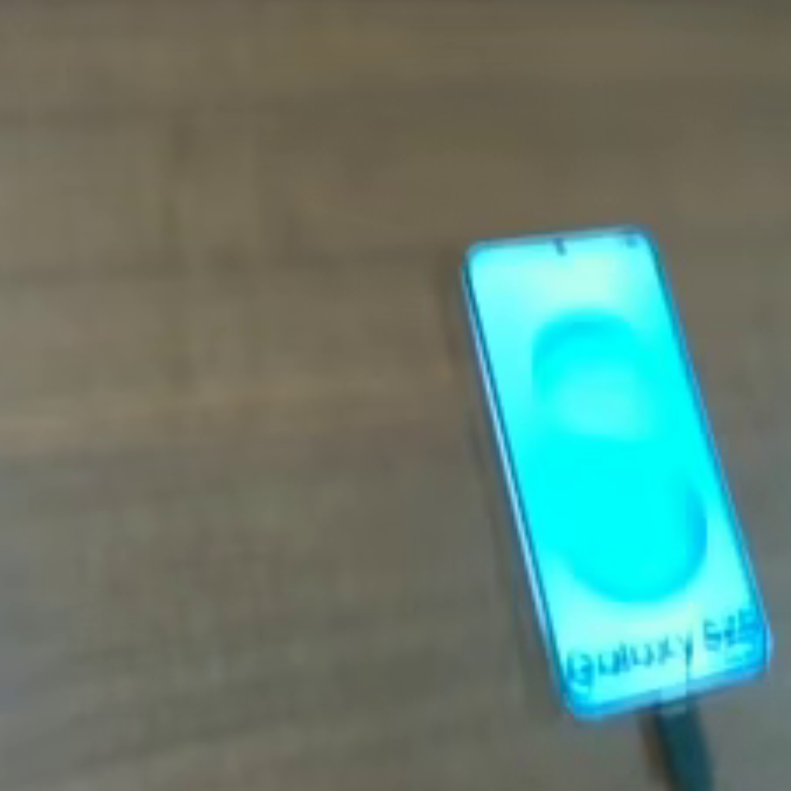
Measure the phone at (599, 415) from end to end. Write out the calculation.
Actual size ≈ 14.9 cm
Endpoints: (553, 235), (673, 699)
Apparent size = sqrt((673 - 553)^2 + (699 - 235)^2) = 479 px
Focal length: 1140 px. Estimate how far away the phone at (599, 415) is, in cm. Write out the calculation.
Distance from the camera = focal length * actual size / apparent size = 1140 * 14.9 / 479 = 35.5 cm
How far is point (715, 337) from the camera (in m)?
0.392
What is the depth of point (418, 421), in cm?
34.8
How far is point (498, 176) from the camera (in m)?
0.391
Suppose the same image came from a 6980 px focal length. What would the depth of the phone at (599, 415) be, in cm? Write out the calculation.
Distance from the camera = focal length * actual size / apparent size = 6980 * 14.9 / 479 = 217.1 cm
